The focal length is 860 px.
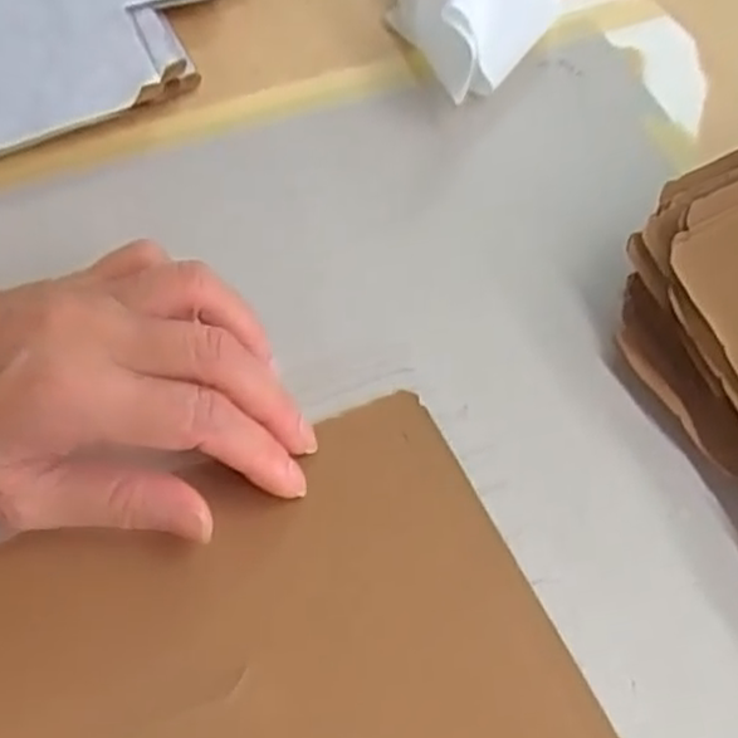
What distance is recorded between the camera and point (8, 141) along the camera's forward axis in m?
0.34

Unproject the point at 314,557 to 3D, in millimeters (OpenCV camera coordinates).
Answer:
(-19, 65, 289)

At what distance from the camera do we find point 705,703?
274 millimetres

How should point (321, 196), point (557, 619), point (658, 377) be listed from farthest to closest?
1. point (321, 196)
2. point (658, 377)
3. point (557, 619)

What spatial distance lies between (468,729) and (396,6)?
317 mm

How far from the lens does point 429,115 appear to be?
38.3cm

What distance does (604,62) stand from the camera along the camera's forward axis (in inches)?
16.42

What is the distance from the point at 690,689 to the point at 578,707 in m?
0.04

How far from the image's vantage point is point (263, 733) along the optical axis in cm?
25.7

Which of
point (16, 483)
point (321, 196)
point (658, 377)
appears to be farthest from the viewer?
point (321, 196)

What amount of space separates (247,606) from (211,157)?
18.8cm

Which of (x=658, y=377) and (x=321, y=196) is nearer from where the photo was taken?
(x=658, y=377)

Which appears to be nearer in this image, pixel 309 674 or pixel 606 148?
pixel 309 674

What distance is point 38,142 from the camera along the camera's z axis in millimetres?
351

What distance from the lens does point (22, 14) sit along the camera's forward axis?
37.3cm

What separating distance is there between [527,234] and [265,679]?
0.21 m

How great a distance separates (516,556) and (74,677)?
15.0cm

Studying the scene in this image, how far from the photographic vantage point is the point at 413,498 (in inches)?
11.93

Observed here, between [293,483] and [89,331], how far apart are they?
0.08 metres

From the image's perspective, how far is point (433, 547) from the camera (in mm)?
295

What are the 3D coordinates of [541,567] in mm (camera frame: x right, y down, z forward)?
(59, 69, 291)

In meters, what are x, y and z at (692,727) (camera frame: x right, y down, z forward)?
(0.103, 0.115, 0.269)

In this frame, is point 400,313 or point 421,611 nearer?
point 421,611
